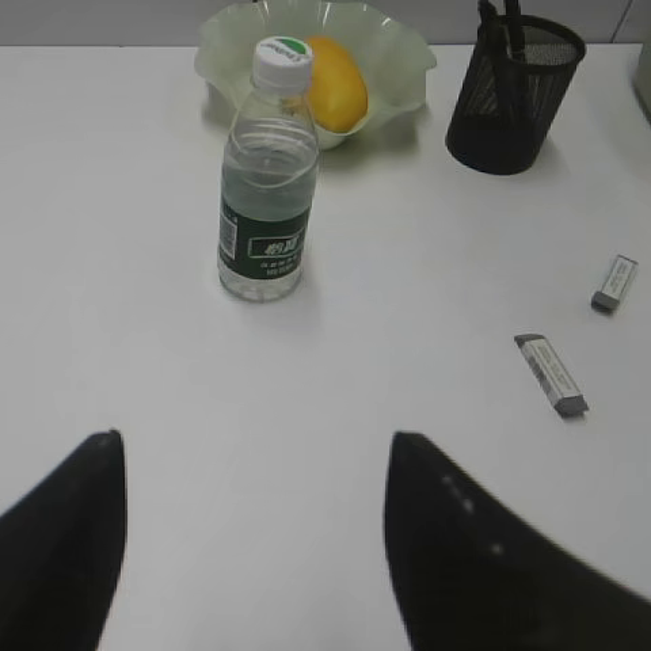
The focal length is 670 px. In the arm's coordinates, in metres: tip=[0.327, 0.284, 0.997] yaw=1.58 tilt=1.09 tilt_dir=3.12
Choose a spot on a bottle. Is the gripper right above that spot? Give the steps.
Bottle: at (270, 152)
Going straight down, the gripper lands: below the image
Offset right in the image ≈ 0.019 m
Offset up in the image ≈ 0.260 m
Image right, in the arm's axes = (cos(yaw), sin(yaw)) = (cos(1.58), sin(1.58)) = (-0.009, 1.000)
Image up, in the arm's axes = (-sin(yaw), cos(yaw)) = (-1.000, -0.009)
Move = offset right × image right + offset up × image up = 0.019 × (-0.009, 1.000) + 0.260 × (-1.000, -0.009) = (-0.260, 0.017) m
Goal = tip + move = (0.327, 0.284) + (-0.260, 0.017) = (0.067, 0.301) m
Distance to move = √((-0.260)² + 0.017²) = 0.261 m
Lined up (within 0.02 m)? 0.261 ≥ 0.02, so no
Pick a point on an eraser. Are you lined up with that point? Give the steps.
Eraser: at (559, 387)
Going straight down, the gripper lands: below the image
Offset right in the image ≈ 0.208 m
Offset up in the image ≈ 0.183 m
Image right, in the arm's axes = (cos(yaw), sin(yaw)) = (cos(1.58), sin(1.58)) = (-0.009, 1.000)
Image up, in the arm's axes = (-sin(yaw), cos(yaw)) = (-1.000, -0.009)
Move = offset right × image right + offset up × image up = 0.208 × (-0.009, 1.000) + 0.183 × (-1.000, -0.009) = (-0.185, 0.206) m
Goal = tip + move = (0.327, 0.284) + (-0.185, 0.206) = (0.142, 0.490) m
Distance to move = √((-0.185)² + 0.206²) = 0.277 m
Lined up (within 0.02 m)? 0.277 ≥ 0.02, so no
